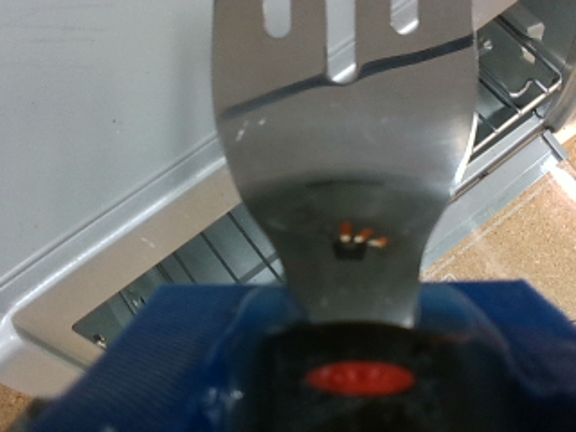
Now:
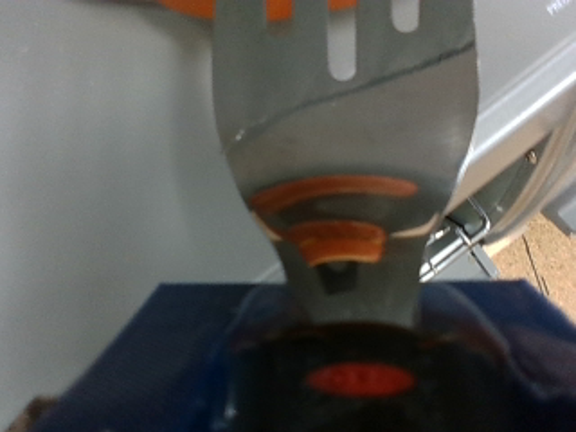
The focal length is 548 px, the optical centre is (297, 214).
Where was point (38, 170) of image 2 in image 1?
out of view
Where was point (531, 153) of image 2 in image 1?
out of view
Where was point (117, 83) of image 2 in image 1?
out of view
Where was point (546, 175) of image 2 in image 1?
out of view
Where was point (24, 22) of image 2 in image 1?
out of view
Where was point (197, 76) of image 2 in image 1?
out of view
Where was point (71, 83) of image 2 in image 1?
out of view
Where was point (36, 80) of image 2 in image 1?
out of view
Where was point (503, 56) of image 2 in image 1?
out of view
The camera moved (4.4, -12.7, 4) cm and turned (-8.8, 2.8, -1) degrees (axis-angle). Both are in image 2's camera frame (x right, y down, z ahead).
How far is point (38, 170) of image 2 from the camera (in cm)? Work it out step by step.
In image 1: out of view, so can't triangulate
Depth by eye ≈ 15.2 cm
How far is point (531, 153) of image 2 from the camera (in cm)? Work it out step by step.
In image 1: out of view, so can't triangulate
Depth by eye ≈ 20.2 cm
